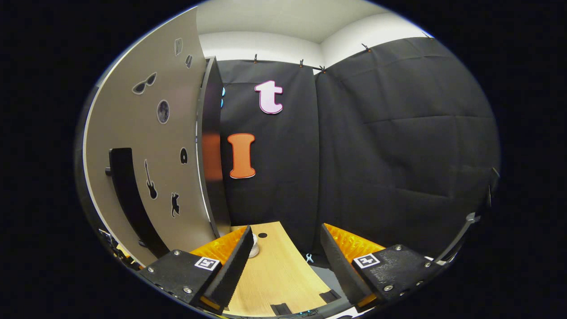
[request] Please tell me the depth of the door at 175,132 as seen from the camera. I need it in cm. Digits only.
[reply] 24.6
[request] Is the surface at 185,85 or the surface at 317,184 the nearer one?
[reply] surface at 185,85
[request] Who's farther from the camera here, the surface at 313,204 or the surface at 178,116?
[reply] surface at 313,204
[request] Is the surface at 318,129 located more distant from the camera compared to the surface at 340,215? Reply YES or NO.
[reply] YES
